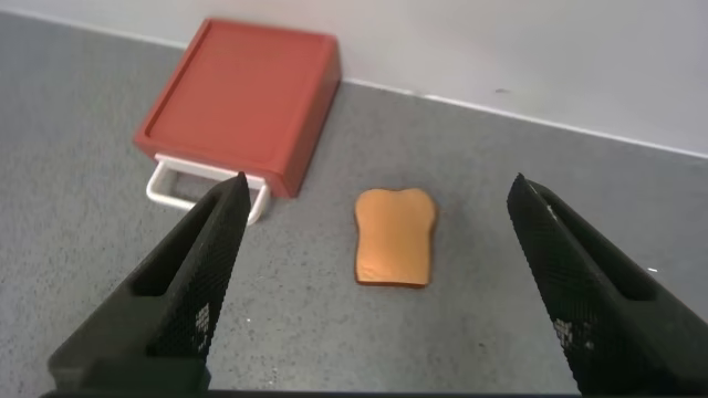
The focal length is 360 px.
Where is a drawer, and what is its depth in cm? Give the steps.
Pixel: (243, 100)
Opposite edges: (164, 89), (316, 145)
Size in the image = √((316 - 164)² + (145 - 89)²) = 162 px
Real size ≈ 20.4 cm
Distance = focal length × real size / size in the image = 360 × 20.4 / 162 = 45.3 cm
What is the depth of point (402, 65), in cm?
48.1
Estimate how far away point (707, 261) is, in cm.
39.8
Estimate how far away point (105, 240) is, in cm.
46.3
